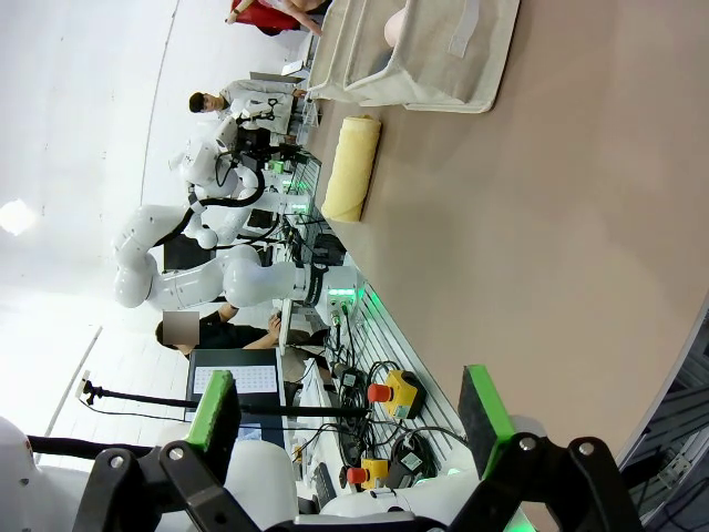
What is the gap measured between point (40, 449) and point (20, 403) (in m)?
3.317

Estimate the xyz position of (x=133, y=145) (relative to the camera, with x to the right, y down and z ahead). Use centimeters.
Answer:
(-250.0, -143.8, 389.6)

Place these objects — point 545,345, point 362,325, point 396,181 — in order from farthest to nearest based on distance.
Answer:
1. point 362,325
2. point 396,181
3. point 545,345

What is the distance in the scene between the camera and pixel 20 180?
3425mm

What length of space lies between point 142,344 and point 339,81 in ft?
12.894

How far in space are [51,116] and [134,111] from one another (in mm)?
1068

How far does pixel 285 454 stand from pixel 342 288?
0.722 m

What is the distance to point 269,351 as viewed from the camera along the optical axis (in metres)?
1.567

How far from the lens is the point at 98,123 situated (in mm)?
3659

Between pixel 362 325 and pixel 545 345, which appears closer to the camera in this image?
pixel 545 345

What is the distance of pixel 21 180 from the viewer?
3.433 metres

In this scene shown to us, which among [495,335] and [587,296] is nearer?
[587,296]

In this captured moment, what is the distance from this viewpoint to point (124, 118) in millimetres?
3767

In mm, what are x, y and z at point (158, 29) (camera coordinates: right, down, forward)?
(-2235, -2776, 3590)

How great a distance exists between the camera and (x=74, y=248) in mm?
3933

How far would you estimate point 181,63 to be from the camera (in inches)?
150.72

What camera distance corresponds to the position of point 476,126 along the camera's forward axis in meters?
0.449

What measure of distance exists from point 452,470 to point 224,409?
0.622m

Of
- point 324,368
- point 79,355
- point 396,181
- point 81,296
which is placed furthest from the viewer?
point 81,296

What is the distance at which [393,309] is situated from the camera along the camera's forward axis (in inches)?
24.15

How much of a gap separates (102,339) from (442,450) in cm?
403.8

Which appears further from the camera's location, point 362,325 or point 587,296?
point 362,325

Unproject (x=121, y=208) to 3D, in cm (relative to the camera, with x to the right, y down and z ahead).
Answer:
(-268.5, -74.0, 403.5)
